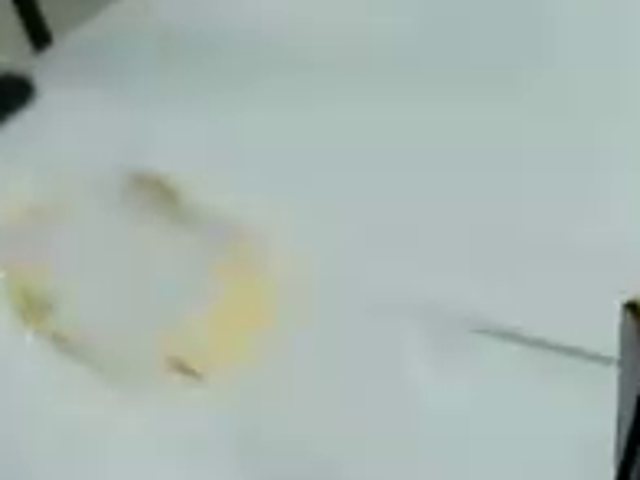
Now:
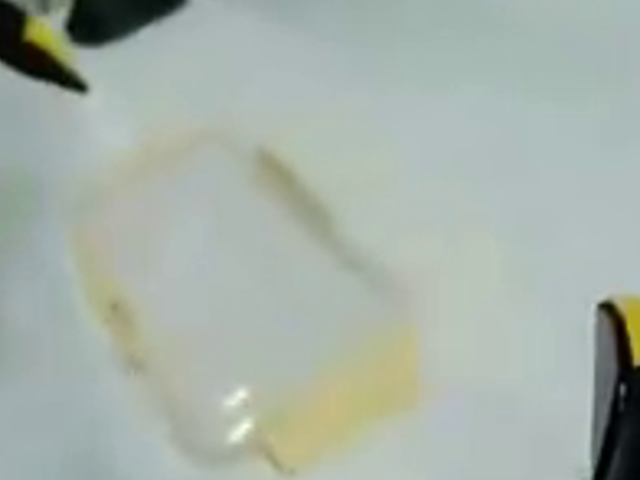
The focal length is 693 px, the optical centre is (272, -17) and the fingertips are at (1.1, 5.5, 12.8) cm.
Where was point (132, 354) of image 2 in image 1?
[58, 334]
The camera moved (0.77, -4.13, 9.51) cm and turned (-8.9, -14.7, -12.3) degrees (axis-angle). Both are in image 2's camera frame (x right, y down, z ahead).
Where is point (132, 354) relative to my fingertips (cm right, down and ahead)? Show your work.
In image 1: (58, 334)
Lens distortion: large, but it mostly cancels out here
With the camera's turn undone = (58, 334) rotated by (8.9, 14.7, 12.3) degrees = (197, 165)
Parallax in y = 165 - 354 = -189 px
Pixels from centre = 165 - (-17) = 182 px
Depth = (focal length * move down - pixels from centre * move ahead) / parallax = (693 * (-4.13) - 182 * 9.51) / (-189) = (-2862.09 - 1730.82) / (-189) = -4592.91 / (-189) = 24.3 cm
Right of the camera ≈ -5.6 cm
Down from the camera ≈ 14.8 cm
From the fingertips = (right, down, depth) - fingertips = (-5.6, 14.8, 24.3) - (1.1, 5.5, 12.8) = (-6.7, 9.3, 11.5) cm
Between the fingers? no
